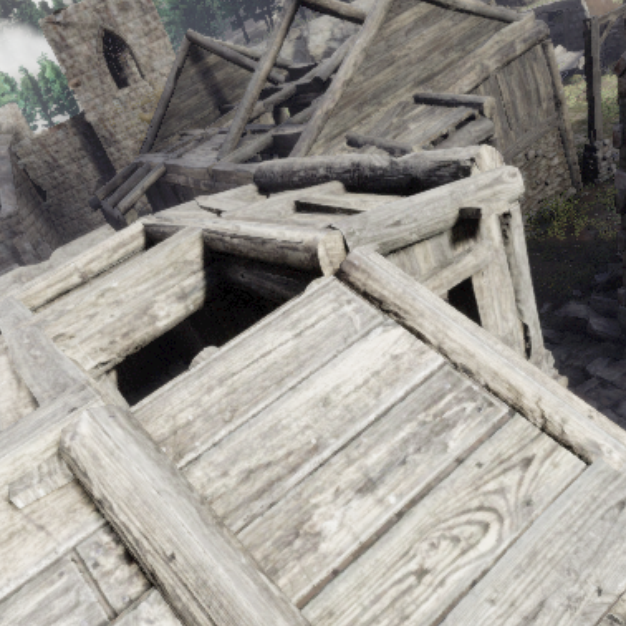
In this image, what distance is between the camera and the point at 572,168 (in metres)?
18.5

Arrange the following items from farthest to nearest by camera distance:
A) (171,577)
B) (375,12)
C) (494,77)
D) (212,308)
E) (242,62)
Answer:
(242,62), (494,77), (375,12), (212,308), (171,577)

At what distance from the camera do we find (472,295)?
587 centimetres

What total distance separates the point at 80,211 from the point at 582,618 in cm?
3602

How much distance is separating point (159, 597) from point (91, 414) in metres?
1.21

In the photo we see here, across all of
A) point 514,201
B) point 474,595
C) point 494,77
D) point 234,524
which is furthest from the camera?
point 494,77

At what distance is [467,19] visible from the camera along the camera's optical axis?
15324 mm

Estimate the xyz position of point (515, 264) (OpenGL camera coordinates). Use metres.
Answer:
(2.21, 0.49, -6.09)

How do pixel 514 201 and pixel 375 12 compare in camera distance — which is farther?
pixel 375 12

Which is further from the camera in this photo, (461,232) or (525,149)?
(525,149)

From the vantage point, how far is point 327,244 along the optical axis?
15.0ft

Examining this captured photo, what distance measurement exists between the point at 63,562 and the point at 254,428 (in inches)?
56.8

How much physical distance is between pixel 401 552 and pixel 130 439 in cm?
181

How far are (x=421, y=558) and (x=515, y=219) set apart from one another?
13.2ft

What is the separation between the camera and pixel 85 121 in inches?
1282

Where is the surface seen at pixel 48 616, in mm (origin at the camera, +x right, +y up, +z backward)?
(-1527, -1750, -2760)

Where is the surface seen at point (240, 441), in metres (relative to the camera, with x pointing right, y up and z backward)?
(-0.50, -0.88, -3.49)

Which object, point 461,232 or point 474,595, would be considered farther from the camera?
point 461,232

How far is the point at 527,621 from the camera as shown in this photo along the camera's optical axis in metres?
2.74

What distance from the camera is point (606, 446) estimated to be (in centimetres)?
343

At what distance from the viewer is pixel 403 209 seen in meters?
5.02

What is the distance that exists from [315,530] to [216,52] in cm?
2519

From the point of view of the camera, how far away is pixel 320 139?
13928 millimetres
